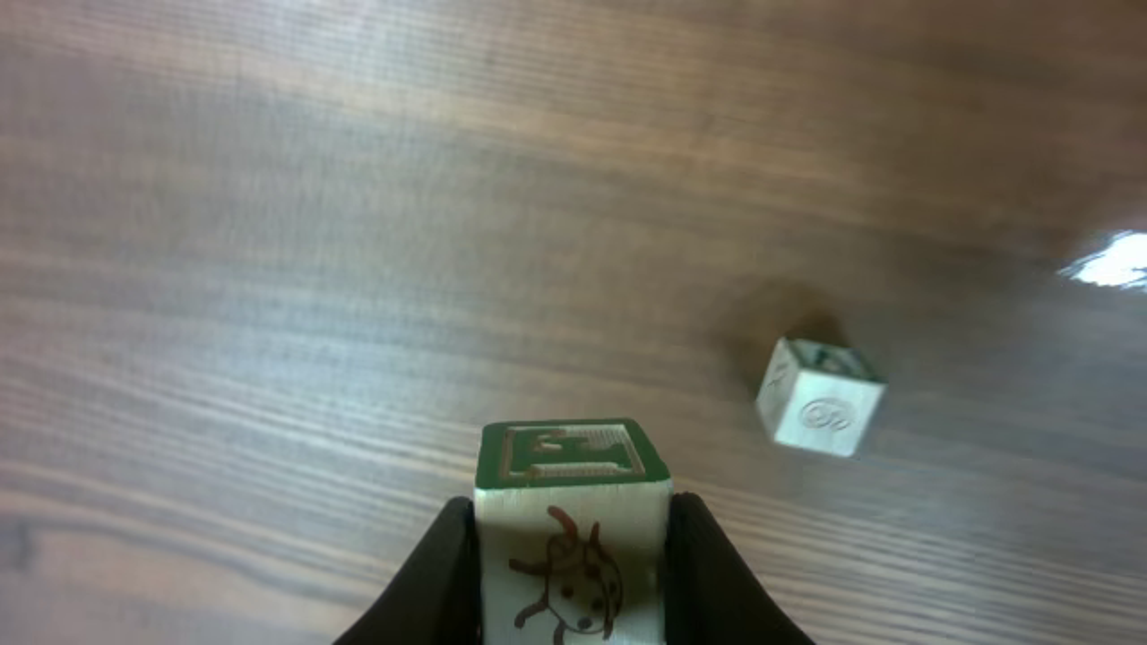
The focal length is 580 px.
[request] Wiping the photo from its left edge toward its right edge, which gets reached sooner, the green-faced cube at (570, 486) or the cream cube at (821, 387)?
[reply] the green-faced cube
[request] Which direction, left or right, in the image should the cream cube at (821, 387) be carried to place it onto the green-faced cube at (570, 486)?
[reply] left
